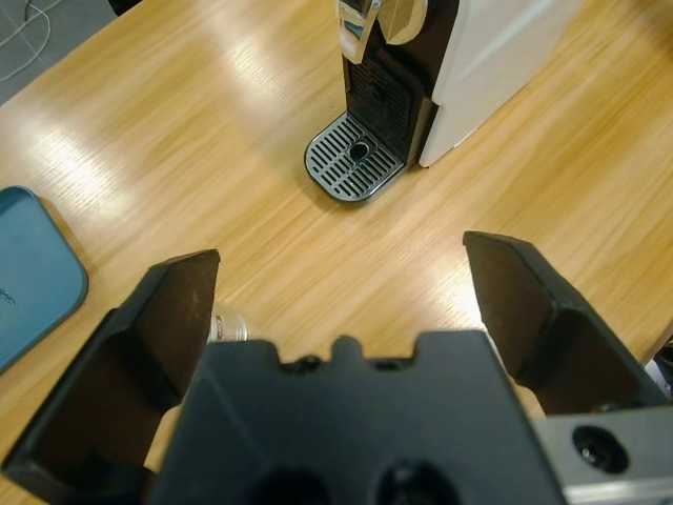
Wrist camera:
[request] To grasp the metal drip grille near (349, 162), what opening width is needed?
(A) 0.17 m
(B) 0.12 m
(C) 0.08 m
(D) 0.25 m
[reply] (C) 0.08 m
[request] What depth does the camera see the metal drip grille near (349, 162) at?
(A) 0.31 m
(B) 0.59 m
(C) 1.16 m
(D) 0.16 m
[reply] (A) 0.31 m
